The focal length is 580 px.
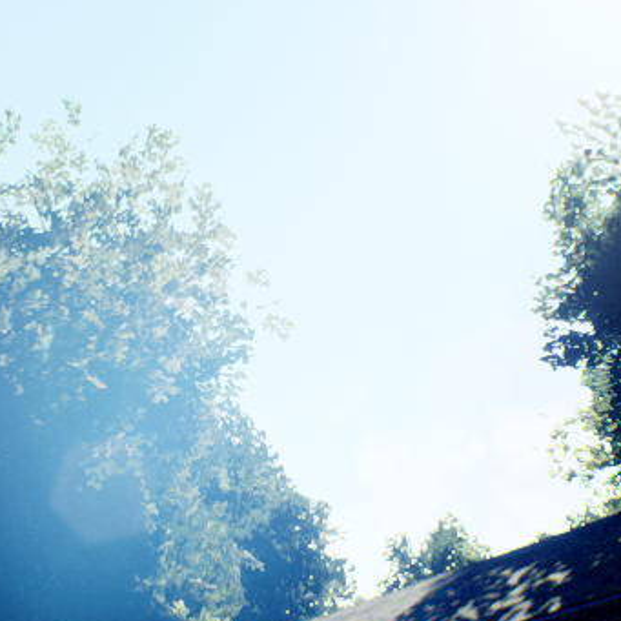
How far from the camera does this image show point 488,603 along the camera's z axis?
532 inches

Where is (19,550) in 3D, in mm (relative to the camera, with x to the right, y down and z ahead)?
(-8179, 6760, 14754)

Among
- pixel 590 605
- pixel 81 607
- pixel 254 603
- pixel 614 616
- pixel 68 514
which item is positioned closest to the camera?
pixel 590 605

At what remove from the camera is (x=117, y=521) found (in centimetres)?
1583

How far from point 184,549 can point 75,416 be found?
600cm

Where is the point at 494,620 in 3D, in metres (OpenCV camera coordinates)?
(3.69, 6.48, 12.23)

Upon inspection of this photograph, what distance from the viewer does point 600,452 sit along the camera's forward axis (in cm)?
5433

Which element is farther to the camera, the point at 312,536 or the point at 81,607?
the point at 312,536

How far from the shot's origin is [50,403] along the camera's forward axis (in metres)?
10.4

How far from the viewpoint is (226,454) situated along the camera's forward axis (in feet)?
89.0

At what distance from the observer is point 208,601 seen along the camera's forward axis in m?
16.3

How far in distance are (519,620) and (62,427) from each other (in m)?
10.4

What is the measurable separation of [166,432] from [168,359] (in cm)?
487

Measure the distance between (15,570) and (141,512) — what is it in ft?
12.2

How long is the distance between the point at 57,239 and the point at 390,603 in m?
14.4

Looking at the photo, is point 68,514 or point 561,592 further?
point 68,514

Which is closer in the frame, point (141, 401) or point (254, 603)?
point (141, 401)

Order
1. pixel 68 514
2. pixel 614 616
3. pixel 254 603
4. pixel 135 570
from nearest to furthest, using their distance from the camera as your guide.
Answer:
pixel 614 616
pixel 135 570
pixel 68 514
pixel 254 603

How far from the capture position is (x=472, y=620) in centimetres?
1275

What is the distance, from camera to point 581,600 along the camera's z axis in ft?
38.0

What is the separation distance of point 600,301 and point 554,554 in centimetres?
1761

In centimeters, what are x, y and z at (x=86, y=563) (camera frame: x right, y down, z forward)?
(-745, 842, 1772)

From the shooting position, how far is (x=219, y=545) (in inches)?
745
